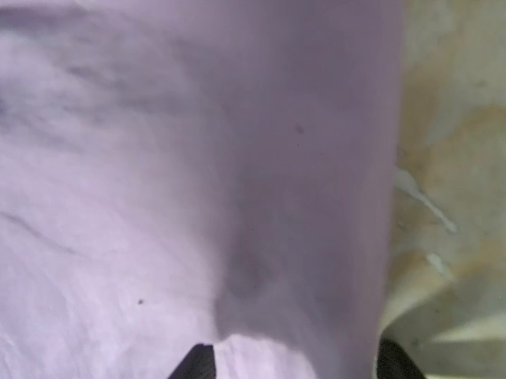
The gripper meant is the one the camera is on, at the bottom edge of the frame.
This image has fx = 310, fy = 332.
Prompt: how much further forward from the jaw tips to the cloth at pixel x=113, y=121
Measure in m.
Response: Approx. 0.016m.

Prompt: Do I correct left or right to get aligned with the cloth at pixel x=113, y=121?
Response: Easy: left.

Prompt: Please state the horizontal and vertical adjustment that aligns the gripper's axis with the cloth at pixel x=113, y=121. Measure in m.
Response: It's 0.043m to the left and 0.066m up in the gripper's frame.

